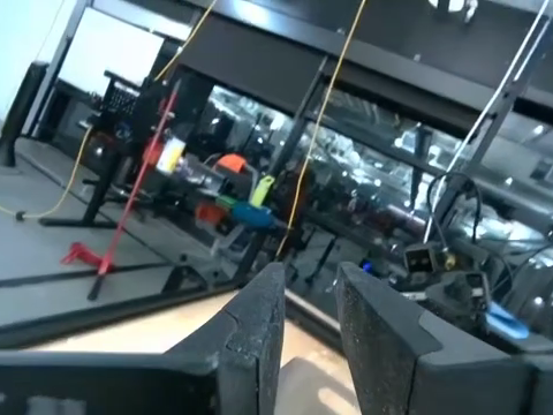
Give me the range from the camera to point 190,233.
391cm.
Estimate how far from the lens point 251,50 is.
369cm.
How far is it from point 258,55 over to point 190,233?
192cm.
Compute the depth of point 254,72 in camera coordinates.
370cm.
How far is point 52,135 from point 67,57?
88cm.
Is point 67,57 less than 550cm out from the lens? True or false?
True.
